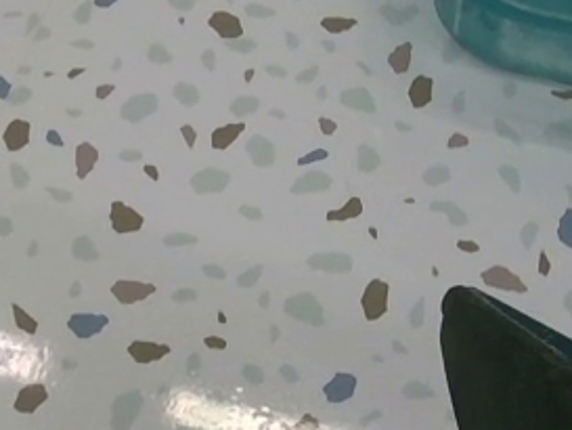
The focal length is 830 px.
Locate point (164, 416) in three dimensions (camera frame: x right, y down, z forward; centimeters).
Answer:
(-5.5, 9.1, 36.9)

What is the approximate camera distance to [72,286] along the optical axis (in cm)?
39.2

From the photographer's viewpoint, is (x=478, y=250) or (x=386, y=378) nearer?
(x=386, y=378)

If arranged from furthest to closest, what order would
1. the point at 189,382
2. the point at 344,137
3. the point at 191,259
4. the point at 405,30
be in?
the point at 405,30
the point at 344,137
the point at 191,259
the point at 189,382

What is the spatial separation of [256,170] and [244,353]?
0.095 meters

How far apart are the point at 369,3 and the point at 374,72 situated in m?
0.046

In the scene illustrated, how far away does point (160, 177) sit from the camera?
41.8 cm

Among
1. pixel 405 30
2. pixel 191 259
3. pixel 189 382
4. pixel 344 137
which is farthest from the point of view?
pixel 405 30

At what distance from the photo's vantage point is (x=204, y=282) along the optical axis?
0.396 meters

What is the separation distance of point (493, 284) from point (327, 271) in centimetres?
7.8

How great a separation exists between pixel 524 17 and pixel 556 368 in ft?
0.951

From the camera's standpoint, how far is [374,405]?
14.76 inches

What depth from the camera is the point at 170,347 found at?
382mm

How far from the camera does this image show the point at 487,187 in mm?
422

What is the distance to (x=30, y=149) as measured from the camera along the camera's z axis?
16.61 inches

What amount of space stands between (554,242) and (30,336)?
255 mm

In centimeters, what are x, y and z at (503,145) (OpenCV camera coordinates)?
(11.0, -3.5, 43.2)

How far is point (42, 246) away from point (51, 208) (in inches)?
0.81

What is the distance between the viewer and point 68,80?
0.440 meters

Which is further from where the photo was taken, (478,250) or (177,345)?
(478,250)

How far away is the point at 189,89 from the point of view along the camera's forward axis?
0.440 m

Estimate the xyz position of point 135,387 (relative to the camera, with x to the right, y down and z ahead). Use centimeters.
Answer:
(-6.9, 7.9, 37.4)
